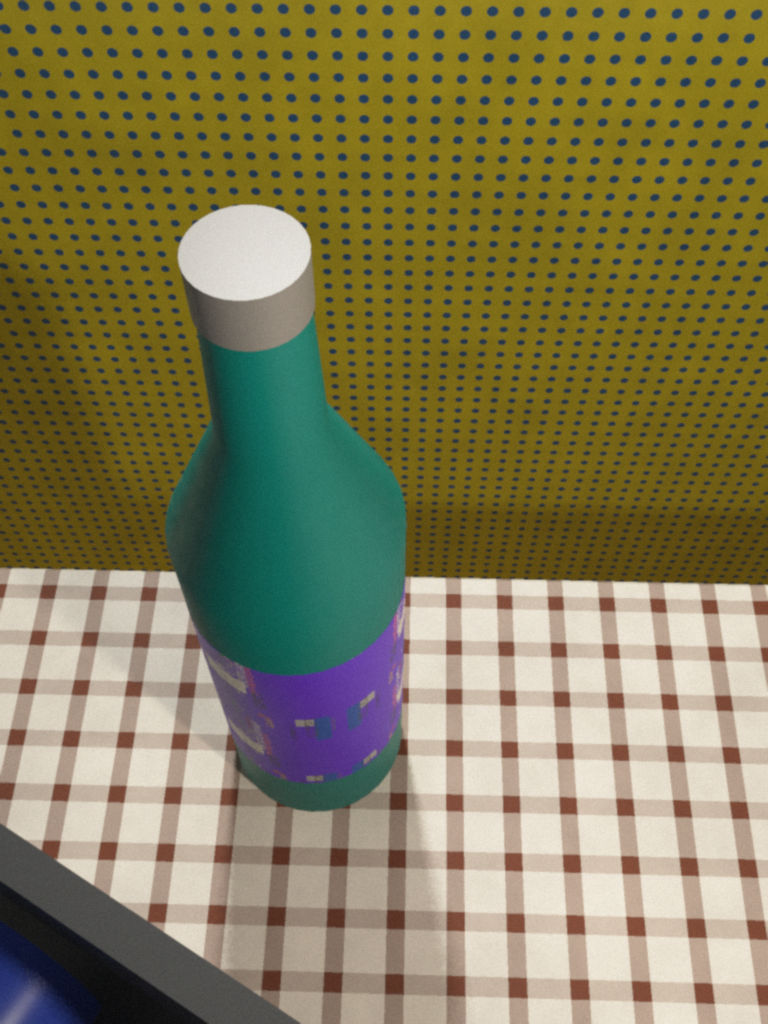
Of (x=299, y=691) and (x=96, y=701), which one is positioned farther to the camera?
(x=96, y=701)

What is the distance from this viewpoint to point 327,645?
1.116 ft

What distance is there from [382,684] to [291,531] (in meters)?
0.112

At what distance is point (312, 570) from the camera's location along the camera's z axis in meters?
0.313

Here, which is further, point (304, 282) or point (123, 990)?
point (123, 990)

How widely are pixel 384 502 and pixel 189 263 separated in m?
0.109

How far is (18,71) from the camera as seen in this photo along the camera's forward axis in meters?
0.635

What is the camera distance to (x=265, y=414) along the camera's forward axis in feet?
0.895

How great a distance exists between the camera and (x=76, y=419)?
0.924 meters

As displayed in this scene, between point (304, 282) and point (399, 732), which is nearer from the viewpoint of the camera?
point (304, 282)

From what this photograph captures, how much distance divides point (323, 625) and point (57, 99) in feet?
1.519

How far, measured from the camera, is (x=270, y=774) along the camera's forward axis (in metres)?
0.450

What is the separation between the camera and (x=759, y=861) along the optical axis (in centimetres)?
46.9

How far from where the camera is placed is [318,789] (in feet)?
1.492

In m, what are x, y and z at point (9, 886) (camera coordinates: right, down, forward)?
(-0.103, 0.103, 0.300)

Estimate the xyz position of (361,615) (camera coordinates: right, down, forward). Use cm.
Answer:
(-0.7, 3.2, 33.6)
